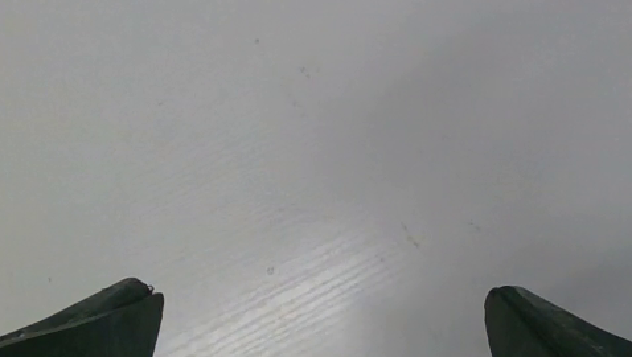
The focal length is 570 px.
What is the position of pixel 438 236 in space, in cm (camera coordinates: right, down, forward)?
(6.7, 3.2, 31.0)

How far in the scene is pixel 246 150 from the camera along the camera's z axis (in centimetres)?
34.3

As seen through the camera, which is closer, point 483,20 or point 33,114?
point 483,20

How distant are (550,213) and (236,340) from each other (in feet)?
0.616

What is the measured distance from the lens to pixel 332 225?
323mm

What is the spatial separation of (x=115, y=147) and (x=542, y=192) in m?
0.255

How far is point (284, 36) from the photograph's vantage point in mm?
352

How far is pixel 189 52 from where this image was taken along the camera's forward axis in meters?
0.363

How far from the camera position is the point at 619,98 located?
0.998ft

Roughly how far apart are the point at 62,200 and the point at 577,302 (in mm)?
309

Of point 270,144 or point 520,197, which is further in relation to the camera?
point 270,144

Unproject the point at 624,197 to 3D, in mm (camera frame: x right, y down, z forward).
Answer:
(162, 10, 294)

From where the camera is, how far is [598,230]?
0.294m

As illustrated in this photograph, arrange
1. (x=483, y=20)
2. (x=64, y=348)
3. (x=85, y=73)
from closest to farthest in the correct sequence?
(x=64, y=348), (x=483, y=20), (x=85, y=73)

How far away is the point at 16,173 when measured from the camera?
37.3 centimetres

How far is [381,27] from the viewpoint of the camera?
34.0 cm

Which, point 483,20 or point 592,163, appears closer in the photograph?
point 592,163

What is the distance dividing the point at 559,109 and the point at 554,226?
2.54 inches

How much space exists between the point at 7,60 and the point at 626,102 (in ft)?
1.260

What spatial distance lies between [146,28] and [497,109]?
0.223 meters

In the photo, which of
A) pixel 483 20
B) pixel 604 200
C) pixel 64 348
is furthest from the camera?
pixel 483 20

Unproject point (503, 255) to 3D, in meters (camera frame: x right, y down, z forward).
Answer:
(0.100, 0.042, 0.301)

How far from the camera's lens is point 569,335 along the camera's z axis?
0.099 meters
